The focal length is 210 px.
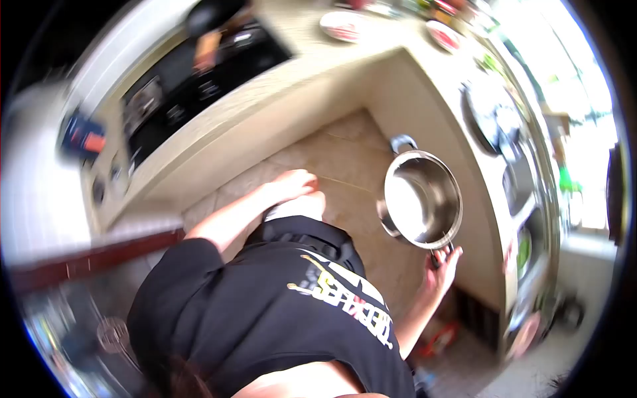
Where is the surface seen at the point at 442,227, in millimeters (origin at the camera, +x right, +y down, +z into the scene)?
(329, 82, 432)

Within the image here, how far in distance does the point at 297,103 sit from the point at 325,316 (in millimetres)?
768

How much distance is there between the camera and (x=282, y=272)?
8.30 inches

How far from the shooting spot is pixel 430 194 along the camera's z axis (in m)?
0.460

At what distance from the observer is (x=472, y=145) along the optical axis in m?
0.543

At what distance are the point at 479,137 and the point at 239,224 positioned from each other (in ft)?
2.647

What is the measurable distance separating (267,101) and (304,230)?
43.2cm

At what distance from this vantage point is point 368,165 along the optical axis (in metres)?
1.395

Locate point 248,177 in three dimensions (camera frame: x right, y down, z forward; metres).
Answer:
(-0.449, -0.120, 1.411)

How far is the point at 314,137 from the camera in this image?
1330 mm

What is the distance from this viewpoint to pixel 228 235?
377 mm

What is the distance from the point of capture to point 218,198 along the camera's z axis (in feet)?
4.705

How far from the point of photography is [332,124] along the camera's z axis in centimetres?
127.9

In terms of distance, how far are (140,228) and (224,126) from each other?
869mm

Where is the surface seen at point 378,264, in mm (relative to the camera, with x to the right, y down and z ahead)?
(451, 467, 1262)

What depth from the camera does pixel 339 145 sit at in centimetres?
134.8
